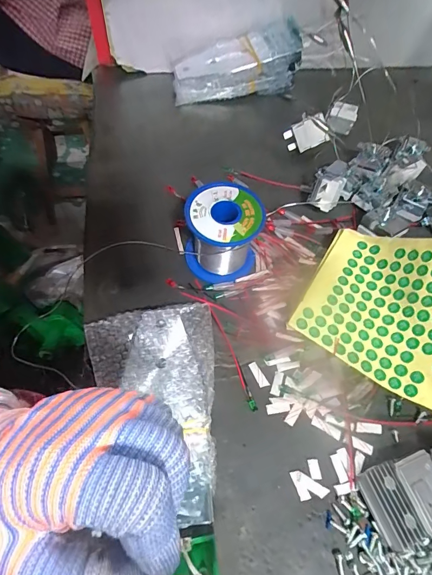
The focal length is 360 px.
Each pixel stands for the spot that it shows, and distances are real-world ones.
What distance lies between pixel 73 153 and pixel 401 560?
5.610 feet

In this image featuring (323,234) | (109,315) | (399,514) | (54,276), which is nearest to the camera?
(399,514)

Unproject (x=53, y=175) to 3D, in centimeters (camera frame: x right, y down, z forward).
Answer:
(-67.0, -46.0, 148.2)

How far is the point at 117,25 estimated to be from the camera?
0.462 metres

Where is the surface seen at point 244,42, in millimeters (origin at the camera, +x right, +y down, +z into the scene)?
(38, -323, 473)

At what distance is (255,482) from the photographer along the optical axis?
0.249 meters

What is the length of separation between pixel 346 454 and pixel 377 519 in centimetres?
4.1

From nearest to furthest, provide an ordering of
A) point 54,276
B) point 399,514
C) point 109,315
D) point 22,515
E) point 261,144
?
point 22,515
point 399,514
point 109,315
point 261,144
point 54,276

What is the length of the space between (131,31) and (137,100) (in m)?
0.107

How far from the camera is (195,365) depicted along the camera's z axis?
0.866 ft

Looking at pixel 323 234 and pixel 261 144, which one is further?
pixel 261 144

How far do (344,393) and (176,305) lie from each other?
0.497ft

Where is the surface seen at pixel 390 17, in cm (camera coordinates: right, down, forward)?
(22.9, -35.6, 47.2)

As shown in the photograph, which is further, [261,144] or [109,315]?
[261,144]

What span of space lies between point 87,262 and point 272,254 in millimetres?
172

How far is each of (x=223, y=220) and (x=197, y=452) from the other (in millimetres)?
171

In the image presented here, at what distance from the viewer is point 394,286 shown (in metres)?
0.315

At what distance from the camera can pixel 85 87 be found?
3.037 feet

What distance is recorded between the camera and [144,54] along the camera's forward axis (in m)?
0.554

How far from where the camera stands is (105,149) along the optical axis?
0.411 m

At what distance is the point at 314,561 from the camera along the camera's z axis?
230mm

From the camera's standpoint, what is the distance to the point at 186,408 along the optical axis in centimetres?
24.4

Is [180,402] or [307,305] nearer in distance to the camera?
[180,402]
